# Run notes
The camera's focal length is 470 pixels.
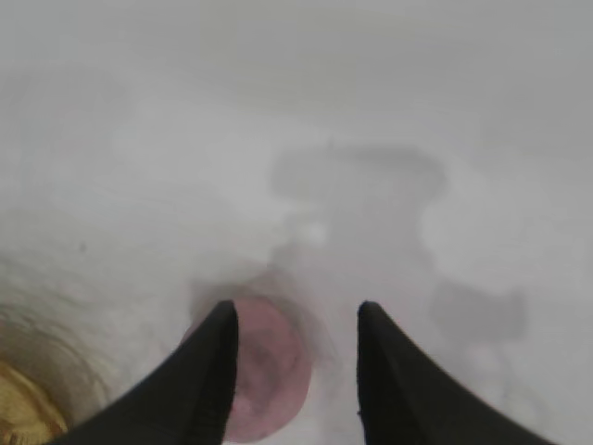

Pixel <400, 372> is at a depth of 8.7 cm.
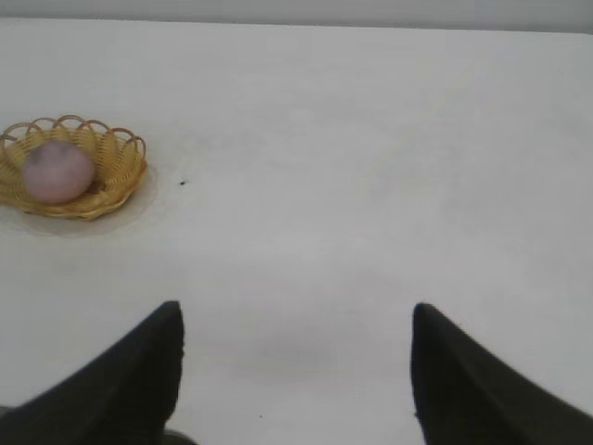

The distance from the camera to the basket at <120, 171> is 42.9 cm.
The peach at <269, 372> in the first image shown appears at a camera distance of 20.3 cm.
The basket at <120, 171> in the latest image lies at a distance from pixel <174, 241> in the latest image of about 8.9 cm.
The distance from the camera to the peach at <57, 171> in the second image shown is 39.5 cm.
